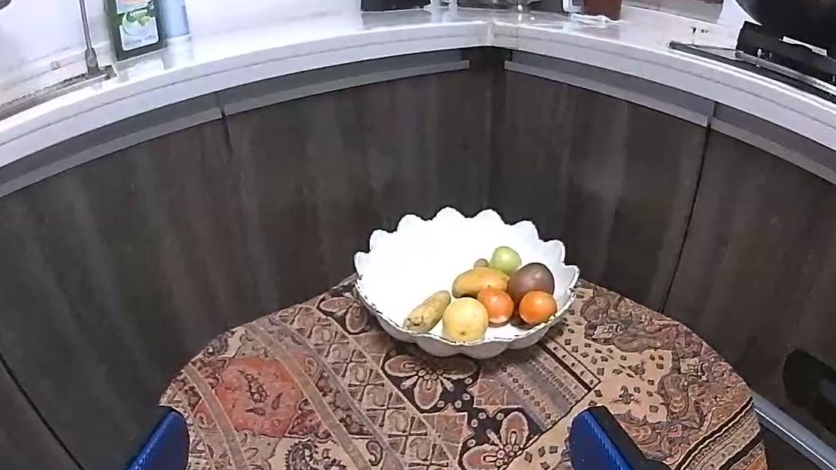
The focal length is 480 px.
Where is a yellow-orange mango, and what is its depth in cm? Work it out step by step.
Location: (481, 281)
Endpoints: (452, 287), (505, 275)
Apparent span = √((505 − 452)² + (287 − 275)²) = 54 px
Real span ≈ 7.3 cm
Depth = focal length × real span ÷ apparent span = 480 × 7.3 ÷ 54 = 64.9 cm
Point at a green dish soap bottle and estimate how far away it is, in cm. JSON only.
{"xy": [132, 4], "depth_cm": 73.4}
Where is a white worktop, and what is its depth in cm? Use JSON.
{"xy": [308, 38], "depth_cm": 53.4}
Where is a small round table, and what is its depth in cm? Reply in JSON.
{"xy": [655, 370], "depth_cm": 49.7}
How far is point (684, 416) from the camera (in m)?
0.435
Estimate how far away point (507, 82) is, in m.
0.702
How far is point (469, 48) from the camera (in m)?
0.687
